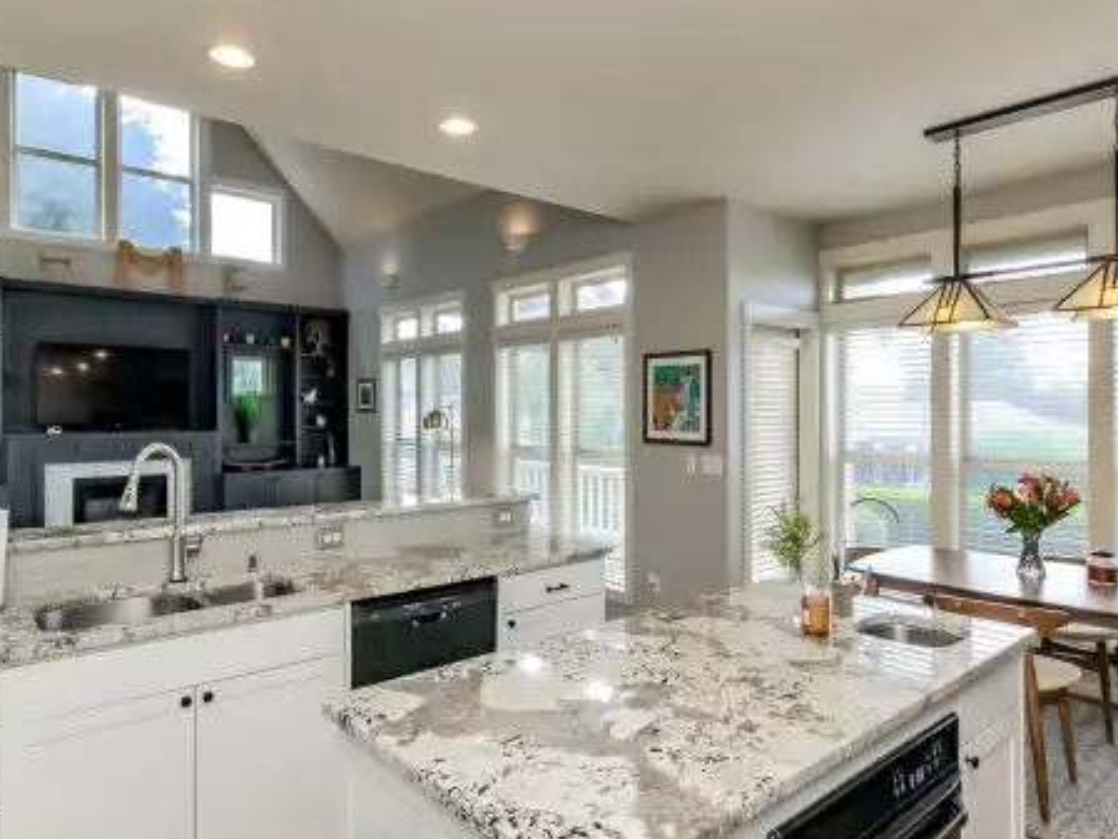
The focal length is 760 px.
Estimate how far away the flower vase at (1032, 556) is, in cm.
348.6
